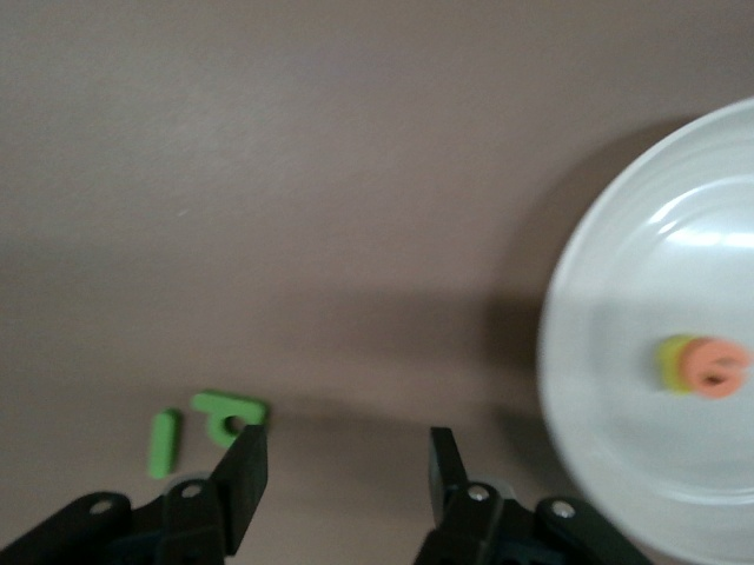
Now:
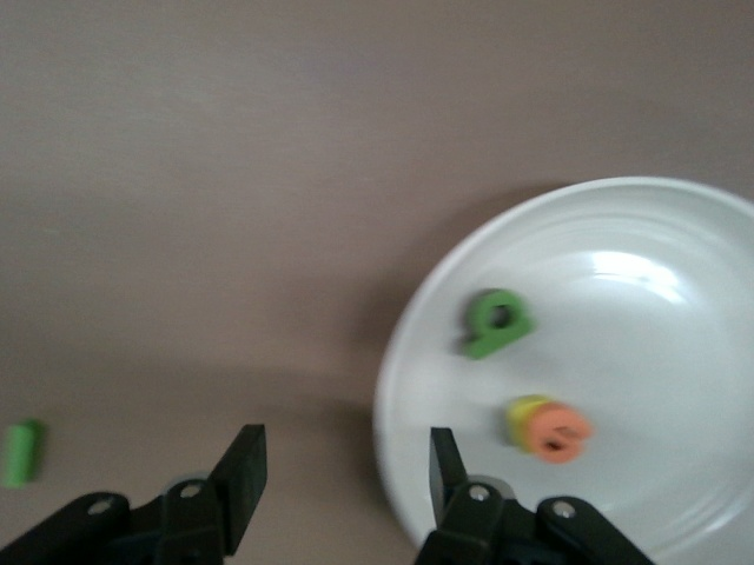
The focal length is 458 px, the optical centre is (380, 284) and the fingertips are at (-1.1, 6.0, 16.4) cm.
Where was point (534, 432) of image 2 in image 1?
[689, 370]
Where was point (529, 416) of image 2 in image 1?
[680, 355]
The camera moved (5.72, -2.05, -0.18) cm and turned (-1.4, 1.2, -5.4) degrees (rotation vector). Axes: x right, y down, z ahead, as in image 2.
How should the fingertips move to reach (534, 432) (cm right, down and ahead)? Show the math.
Match in image 1: (689, 370)
Lens distortion: small
With the camera's turn undone = (689, 370) rotated by (1.4, -1.2, 5.4) degrees = (665, 385)
Shift in x = 665 - 534 = 131 px
Pixels from centre = 665 - 380 = 285 px
Depth = (focal length × move right - pixels from centre × move ahead) / shift = (458 × 5.72 - 285 × (-0.18)) / 131 = (2619.76 - (-51.3)) / 131 = 2671.06 / 131 = 20.4 cm
Right of the camera = (x - centre x) × depth / focal length = (534 - 380) × 20.4 / 458 = 6.9 cm
Down from the camera = (y - centre y) × depth / focal length = (432 - 284) × 20.4 / 458 = 6.6 cm
Offset = (right, down, depth) - fingertips = (6.9, 6.6, 20.4) - (-1.1, 6.0, 16.4) = (8.0, 0.6, 4.0) cm
Between the fingers? no
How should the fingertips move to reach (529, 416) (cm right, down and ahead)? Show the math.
Match in image 1: (680, 355)
Lens distortion: small
With the camera's turn undone = (680, 355) rotated by (1.4, -1.2, 5.4) degrees = (658, 370)
Shift in x = 658 - 529 = 129 px
Pixels from centre = 658 - 380 = 278 px
Depth = (focal length × move right - pixels from centre × move ahead) / shift = (458 × 5.72 - 278 × (-0.18)) / 129 = (2619.76 - (-50.04)) / 129 = 2669.8 / 129 = 20.7 cm
Right of the camera = (x - centre x) × depth / focal length = (529 - 380) × 20.7 / 458 = 6.7 cm
Down from the camera = (y - centre y) × depth / focal length = (416 - 284) × 20.7 / 458 = 6.0 cm
Offset = (right, down, depth) - fingertips = (6.7, 6.0, 20.7) - (-1.1, 6.0, 16.4) = (7.8, 0.0, 4.3) cm
Between the fingers? no
